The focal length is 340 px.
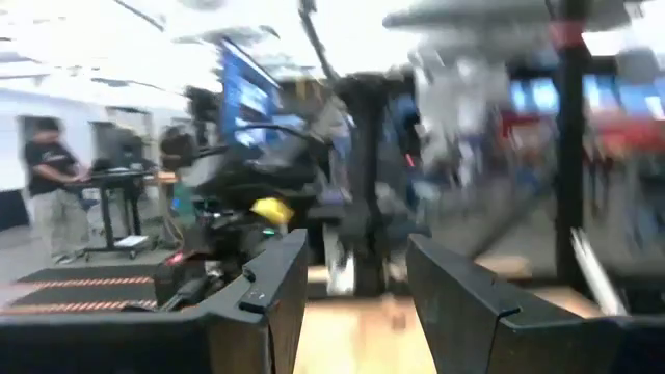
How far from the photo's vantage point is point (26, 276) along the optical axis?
11.098 ft

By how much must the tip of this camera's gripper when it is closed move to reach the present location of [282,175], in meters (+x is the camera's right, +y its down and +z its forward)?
(-0.083, -0.040, 0.353)

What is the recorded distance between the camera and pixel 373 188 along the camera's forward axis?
2.019 feet

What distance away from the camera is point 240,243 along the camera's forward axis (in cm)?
40.8

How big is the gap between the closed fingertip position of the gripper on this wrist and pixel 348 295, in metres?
0.560

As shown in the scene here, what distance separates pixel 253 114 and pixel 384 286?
105.1 centimetres

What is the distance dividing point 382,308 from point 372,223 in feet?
0.494

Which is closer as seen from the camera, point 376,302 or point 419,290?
point 419,290

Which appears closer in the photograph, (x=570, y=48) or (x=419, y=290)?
(x=419, y=290)

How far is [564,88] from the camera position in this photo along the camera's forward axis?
0.565m

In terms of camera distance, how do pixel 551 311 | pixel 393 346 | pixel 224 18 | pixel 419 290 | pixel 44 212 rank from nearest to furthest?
1. pixel 551 311
2. pixel 419 290
3. pixel 393 346
4. pixel 44 212
5. pixel 224 18

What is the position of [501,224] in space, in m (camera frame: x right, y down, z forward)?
(0.302, 0.063, 0.610)

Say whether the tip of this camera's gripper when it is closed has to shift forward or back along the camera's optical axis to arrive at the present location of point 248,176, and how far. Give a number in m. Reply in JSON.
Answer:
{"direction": "forward", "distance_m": 0.319}

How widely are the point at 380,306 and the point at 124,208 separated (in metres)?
4.333

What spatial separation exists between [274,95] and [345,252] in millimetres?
1310

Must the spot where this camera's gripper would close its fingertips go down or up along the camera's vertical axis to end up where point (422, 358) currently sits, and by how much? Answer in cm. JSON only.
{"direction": "down", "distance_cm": 20.9}

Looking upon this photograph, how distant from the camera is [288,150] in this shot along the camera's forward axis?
0.492m

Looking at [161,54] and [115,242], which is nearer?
[115,242]

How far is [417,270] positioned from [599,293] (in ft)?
2.017

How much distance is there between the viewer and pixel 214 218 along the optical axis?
389mm

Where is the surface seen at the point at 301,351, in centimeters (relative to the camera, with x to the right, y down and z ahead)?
(-4.9, 23.4, 48.5)

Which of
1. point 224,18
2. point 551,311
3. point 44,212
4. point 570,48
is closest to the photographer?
point 551,311

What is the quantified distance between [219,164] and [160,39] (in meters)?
4.958

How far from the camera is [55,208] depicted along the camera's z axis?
3584 mm

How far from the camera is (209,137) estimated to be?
128.9cm

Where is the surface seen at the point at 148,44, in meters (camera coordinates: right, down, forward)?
(-2.476, -1.932, 4.404)

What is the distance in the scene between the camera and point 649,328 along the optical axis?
3.6cm
